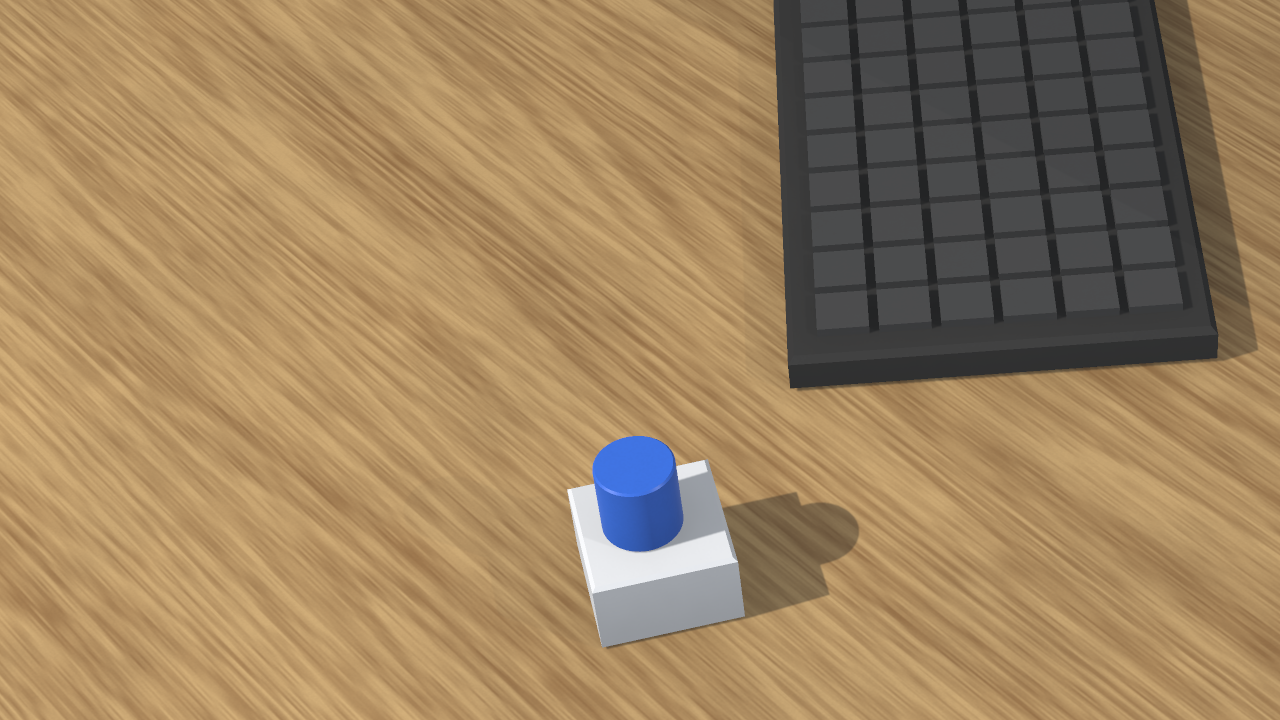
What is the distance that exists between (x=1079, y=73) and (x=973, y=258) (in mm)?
96

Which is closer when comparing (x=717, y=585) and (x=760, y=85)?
(x=717, y=585)

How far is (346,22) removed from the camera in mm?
1066

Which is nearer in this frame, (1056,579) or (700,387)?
(1056,579)

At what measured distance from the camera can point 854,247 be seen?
928 mm

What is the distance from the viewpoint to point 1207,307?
893 mm

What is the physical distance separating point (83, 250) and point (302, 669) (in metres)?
0.211

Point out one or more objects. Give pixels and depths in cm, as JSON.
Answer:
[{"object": "block", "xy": [665, 573], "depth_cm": 82.5}]

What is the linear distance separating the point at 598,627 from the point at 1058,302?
182 millimetres

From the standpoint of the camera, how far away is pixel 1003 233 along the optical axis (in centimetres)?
92.3

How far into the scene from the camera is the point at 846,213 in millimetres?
937

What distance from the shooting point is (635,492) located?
815mm

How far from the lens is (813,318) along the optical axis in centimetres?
90.9

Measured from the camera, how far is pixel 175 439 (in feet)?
3.022

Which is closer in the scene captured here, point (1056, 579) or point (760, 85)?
point (1056, 579)

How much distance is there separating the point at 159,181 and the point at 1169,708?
0.405 meters

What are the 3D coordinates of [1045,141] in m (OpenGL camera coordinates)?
(0.131, 0.071, -0.951)

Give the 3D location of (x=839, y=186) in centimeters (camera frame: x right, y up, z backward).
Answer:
(6.4, 5.6, -94.7)
